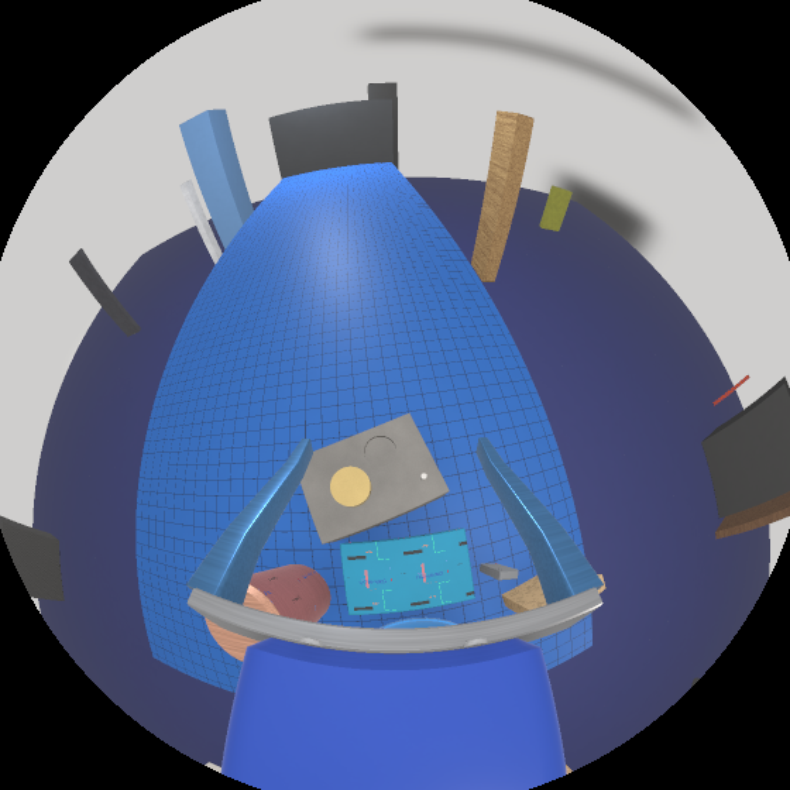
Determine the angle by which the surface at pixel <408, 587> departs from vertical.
90°
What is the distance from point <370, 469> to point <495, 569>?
145mm
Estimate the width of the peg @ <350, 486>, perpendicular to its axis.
34mm
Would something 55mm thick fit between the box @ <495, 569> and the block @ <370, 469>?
yes
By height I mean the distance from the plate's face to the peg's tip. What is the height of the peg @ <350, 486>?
9mm
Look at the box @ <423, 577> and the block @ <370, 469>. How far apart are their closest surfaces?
4mm
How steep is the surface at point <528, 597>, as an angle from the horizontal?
90°
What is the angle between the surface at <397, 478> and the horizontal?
0°
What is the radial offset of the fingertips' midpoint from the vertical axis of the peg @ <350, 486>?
39mm
